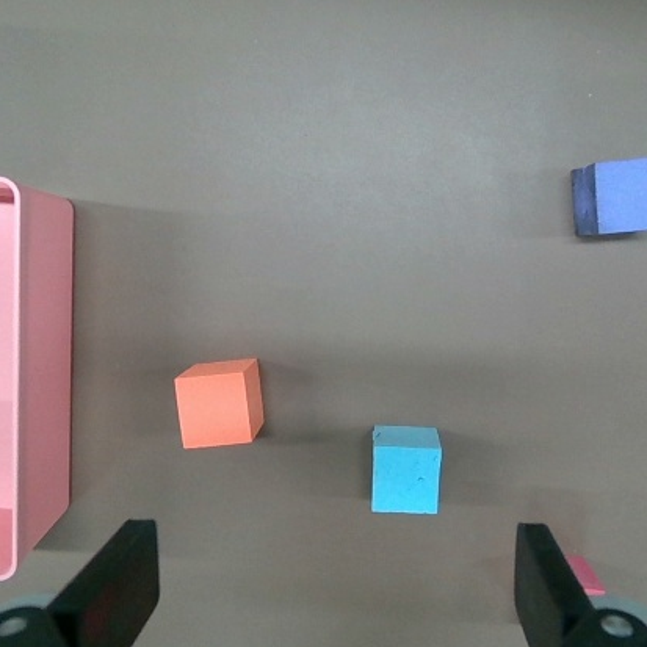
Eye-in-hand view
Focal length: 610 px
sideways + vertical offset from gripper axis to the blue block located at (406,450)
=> Shift 0.034m to the right and 0.090m down.
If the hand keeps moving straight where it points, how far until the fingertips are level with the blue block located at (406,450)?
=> It's 0.348m.
